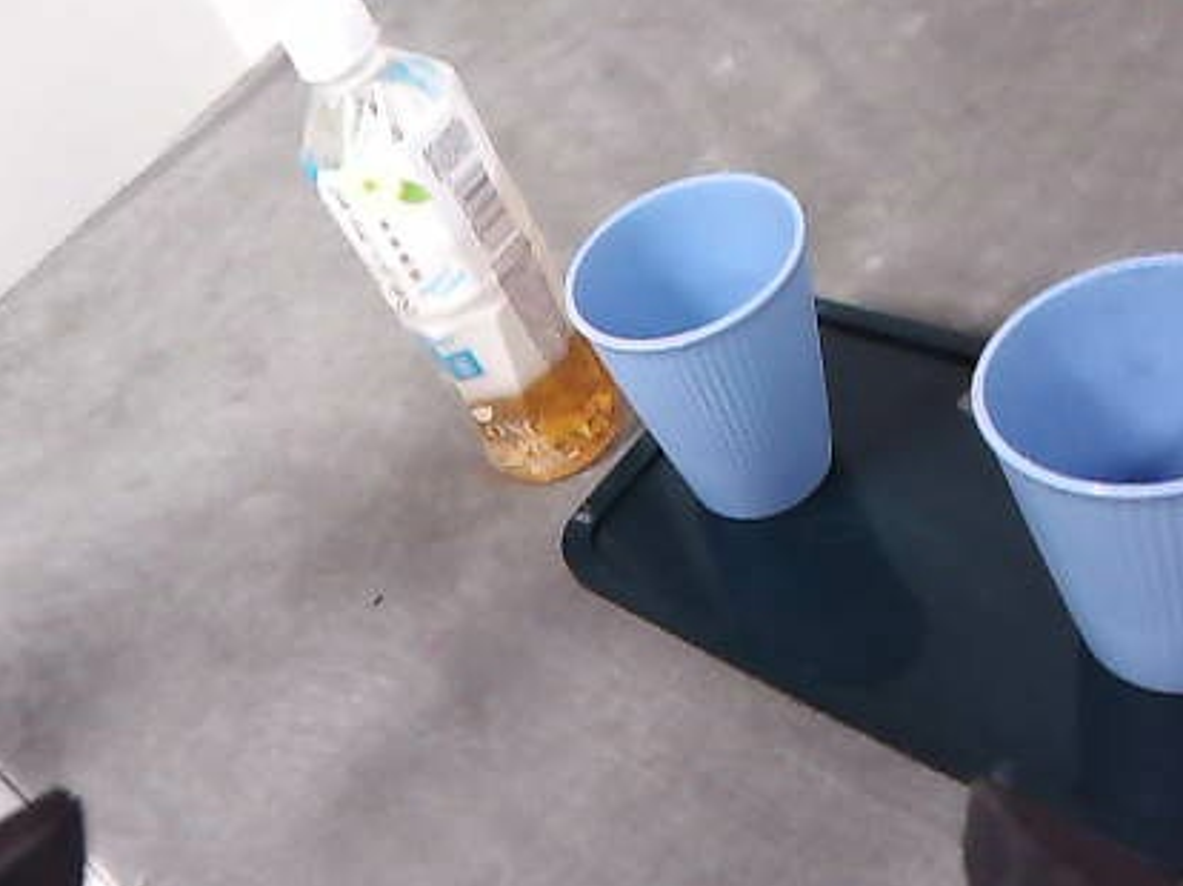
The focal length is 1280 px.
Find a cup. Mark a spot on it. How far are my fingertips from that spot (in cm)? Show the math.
Where the fingertips would meet: at (533, 825), depth ≈ 12.3 cm
Cup: at (1150, 404), depth ≈ 37.5 cm
Forward = object depth - fingertip depth = 37.5 - 12.3 = 25.2 cm
Right of the fingertips ≈ 18.1 cm
Down from the fingertips ≈ -6.2 cm
Total distance = √(forward² + right² + down²) = √(25.2² + 18.1² + (-6.2)²) = 31.6 cm
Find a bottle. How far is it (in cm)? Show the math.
Location: (401, 161)
Edge pixels: (369, 272), (518, 193)
Span in the image = √((518 - 369)² + (272 - 193)²) = 169 px
Real span ≈ 6.4 cm
Depth = focal length · real span / span in the image = 1280 · 6.4 / 169 = 48.5 cm
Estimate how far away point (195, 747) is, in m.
0.533
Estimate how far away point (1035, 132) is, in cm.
55.7
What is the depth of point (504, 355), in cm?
51.0
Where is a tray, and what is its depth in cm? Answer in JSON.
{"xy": [895, 604], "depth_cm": 43.8}
